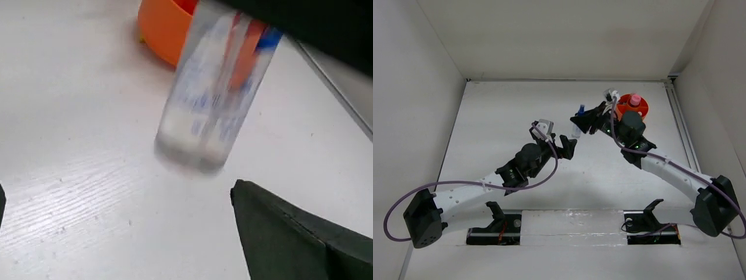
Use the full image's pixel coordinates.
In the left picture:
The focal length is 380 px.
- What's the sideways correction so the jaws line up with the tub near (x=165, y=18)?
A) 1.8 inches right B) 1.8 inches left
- A) 1.8 inches right
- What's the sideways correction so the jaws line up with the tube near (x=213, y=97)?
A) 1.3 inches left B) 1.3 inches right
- B) 1.3 inches right
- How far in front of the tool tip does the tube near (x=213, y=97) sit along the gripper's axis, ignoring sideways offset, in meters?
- 0.016 meters.
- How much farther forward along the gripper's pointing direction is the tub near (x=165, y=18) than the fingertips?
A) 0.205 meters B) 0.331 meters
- B) 0.331 meters
